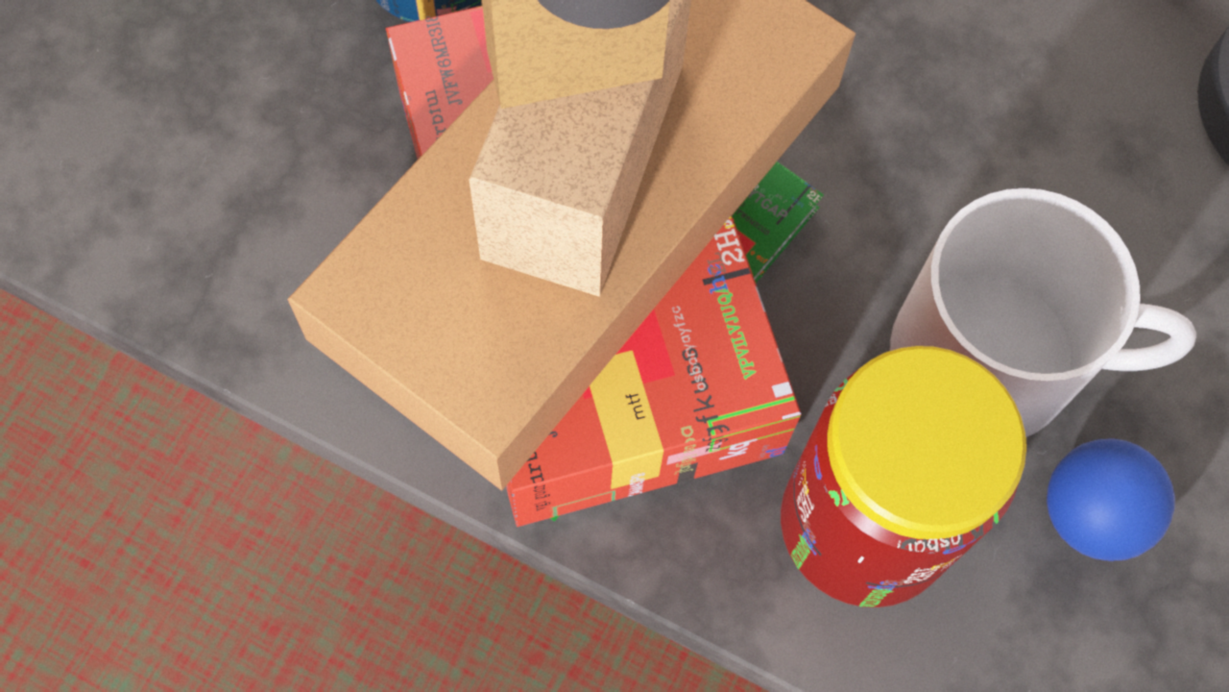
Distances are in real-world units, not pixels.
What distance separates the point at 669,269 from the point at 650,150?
5.0 centimetres

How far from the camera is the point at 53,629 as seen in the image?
151.8 cm

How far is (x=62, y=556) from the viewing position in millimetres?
1545

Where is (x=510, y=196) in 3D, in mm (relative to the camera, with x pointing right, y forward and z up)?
(-37, 530, 53)

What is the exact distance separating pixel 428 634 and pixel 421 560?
3.07 inches

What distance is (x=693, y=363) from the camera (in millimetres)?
629

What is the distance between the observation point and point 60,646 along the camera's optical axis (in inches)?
59.53

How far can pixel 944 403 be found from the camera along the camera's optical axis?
1.842ft

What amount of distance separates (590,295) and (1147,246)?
31.3 centimetres

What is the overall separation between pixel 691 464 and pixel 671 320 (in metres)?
0.07

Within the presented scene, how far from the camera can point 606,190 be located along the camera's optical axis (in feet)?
1.73

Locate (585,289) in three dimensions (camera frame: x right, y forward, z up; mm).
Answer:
(-12, 586, 22)

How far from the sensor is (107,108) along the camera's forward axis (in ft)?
2.46

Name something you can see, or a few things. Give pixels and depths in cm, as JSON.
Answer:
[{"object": "ball", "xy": [1110, 500], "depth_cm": 63.5}]

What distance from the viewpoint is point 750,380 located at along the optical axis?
627 millimetres

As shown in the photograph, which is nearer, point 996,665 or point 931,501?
point 931,501

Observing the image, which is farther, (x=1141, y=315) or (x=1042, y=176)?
(x=1042, y=176)

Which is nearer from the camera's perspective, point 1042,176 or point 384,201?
point 384,201
